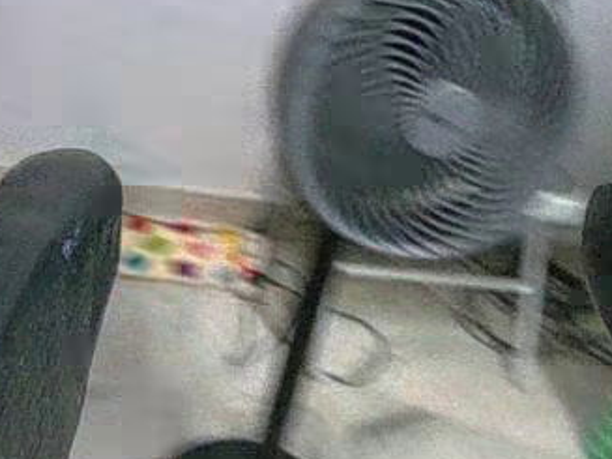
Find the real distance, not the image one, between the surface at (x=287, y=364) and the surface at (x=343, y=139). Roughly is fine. approximately 13 inches
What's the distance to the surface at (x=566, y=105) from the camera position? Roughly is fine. approximately 25 inches
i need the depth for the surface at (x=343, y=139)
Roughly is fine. approximately 24 inches
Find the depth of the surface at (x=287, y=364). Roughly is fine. approximately 33 inches
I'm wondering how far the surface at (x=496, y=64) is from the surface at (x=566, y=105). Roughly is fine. approximately 3 inches
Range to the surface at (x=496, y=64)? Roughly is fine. approximately 24 inches
